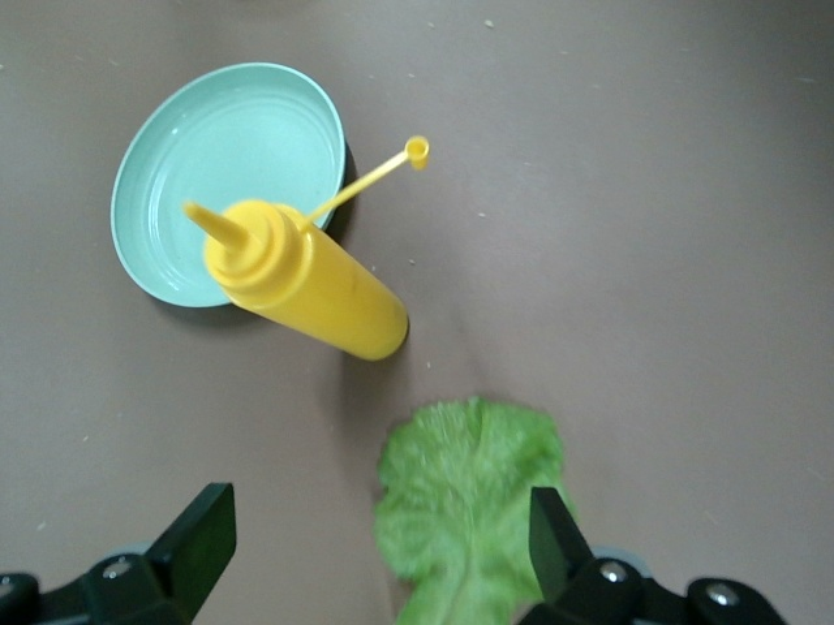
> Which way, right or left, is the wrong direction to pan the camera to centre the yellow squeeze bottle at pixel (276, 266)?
Right
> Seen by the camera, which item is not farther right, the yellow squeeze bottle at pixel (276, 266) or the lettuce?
The yellow squeeze bottle
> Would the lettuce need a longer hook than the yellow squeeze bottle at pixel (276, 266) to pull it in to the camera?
Yes
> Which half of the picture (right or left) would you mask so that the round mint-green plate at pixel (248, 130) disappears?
Left
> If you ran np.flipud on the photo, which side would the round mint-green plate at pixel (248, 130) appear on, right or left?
Left
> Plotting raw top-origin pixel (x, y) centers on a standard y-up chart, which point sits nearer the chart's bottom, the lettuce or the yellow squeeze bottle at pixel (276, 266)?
The yellow squeeze bottle
